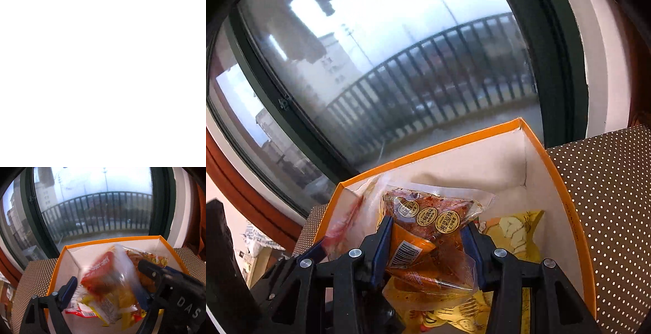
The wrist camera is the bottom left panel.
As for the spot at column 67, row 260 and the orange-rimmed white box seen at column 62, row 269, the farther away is the spot at column 67, row 260.
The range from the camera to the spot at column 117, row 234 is 50 cm.
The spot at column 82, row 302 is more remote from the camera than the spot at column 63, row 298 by 7 cm.
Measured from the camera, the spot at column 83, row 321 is 16 cm away.
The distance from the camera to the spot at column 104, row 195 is 32 cm.
